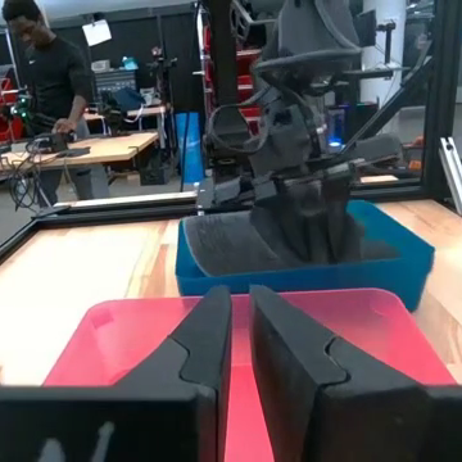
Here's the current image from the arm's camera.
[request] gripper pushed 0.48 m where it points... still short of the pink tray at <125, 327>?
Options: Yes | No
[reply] No
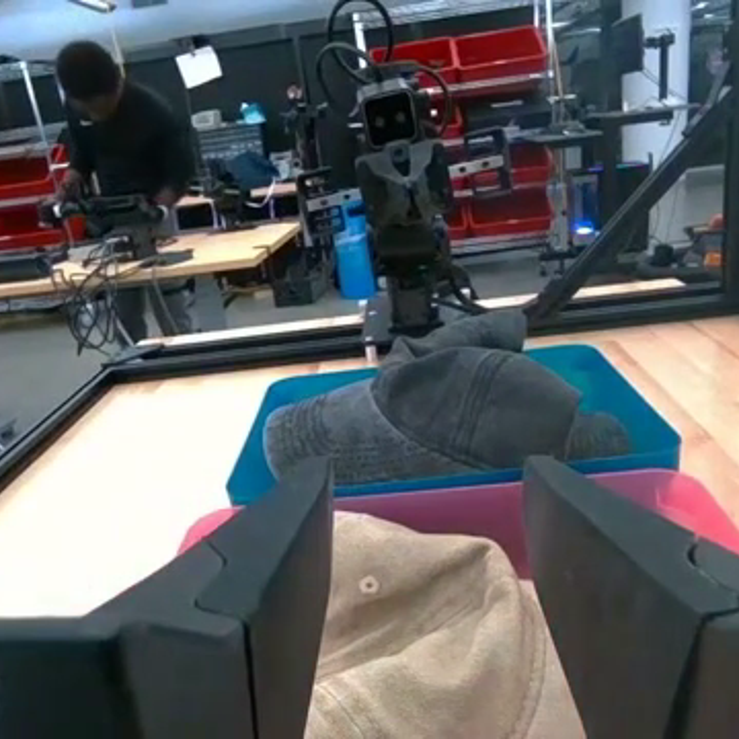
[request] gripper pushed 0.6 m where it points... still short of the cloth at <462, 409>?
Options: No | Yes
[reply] No
